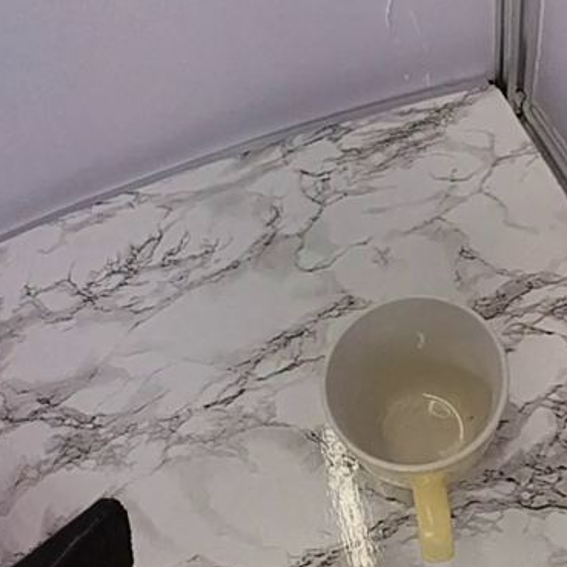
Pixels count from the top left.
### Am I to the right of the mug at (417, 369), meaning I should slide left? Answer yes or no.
No

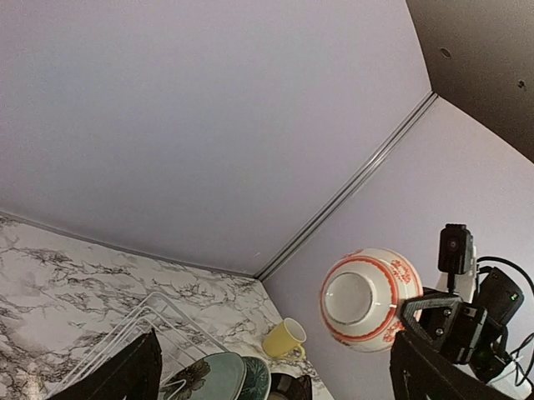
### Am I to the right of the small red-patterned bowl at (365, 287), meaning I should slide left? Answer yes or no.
No

